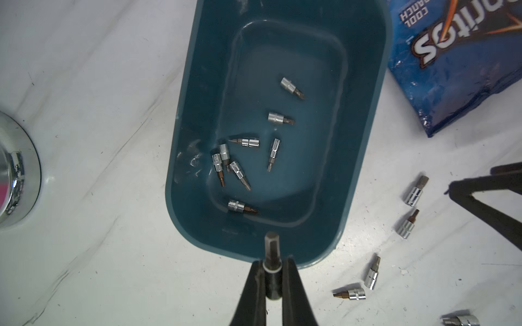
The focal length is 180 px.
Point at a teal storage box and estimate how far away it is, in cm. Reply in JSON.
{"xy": [321, 43], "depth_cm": 20.5}
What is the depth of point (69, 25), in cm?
21.2
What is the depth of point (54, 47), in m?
0.21
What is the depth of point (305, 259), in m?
0.17
